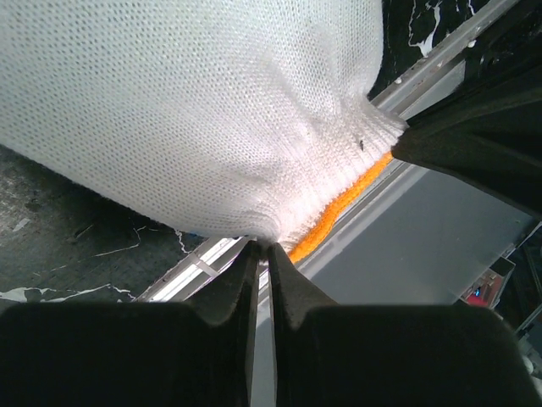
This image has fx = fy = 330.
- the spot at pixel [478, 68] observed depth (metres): 0.21
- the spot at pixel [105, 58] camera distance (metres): 0.08
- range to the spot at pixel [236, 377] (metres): 0.07
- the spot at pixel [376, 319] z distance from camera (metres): 0.03
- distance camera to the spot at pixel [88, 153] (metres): 0.09
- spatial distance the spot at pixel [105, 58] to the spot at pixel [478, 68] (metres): 0.22
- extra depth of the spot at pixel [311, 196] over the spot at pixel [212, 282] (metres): 0.05
